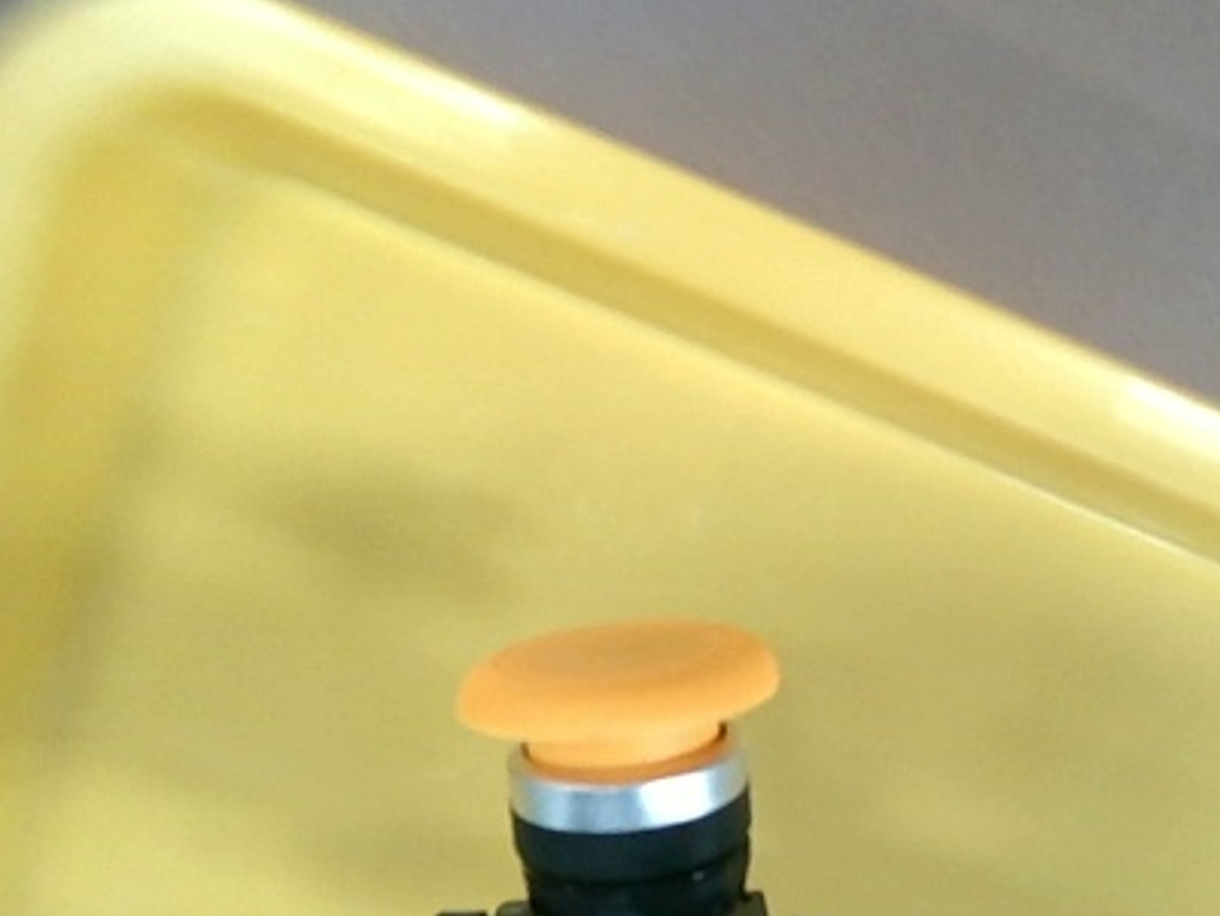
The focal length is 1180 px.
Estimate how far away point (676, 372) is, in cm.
19.8
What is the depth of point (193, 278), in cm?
18.8
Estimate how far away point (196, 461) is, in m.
0.197
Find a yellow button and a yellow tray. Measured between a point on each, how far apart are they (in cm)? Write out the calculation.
Yellow button: at (603, 698), depth: about 13.3 cm
Yellow tray: at (1212, 780), depth: about 22.6 cm
Offset in the image plane: about 11.1 cm
Depth offset = 22.6 - 13.3 = 9.3 cm
Distance = sqrt(offset in the image plane^2 + depth offset^2) = sqrt(11.1^2 + 9.3^2) = 14.5 cm
